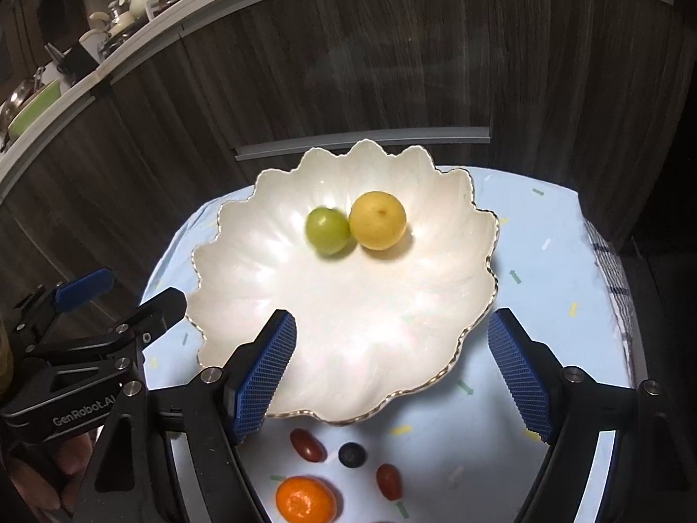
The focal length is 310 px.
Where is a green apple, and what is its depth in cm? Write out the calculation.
Location: (328, 231)
Endpoints: (322, 206), (333, 255)
Span in the image = √((333 - 322)² + (255 - 206)²) = 50 px
True span ≈ 5.1 cm
Depth = focal length × true span / span in the image = 310 × 5.1 / 50 = 31.6 cm
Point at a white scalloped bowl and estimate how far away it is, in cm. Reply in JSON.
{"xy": [338, 335], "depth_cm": 25.7}
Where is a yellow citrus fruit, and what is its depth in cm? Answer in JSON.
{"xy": [378, 220], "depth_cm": 27.1}
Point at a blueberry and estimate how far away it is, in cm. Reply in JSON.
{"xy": [351, 454], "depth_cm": 18.1}
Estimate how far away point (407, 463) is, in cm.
17.9
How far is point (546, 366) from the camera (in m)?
0.075
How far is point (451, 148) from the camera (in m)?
0.578
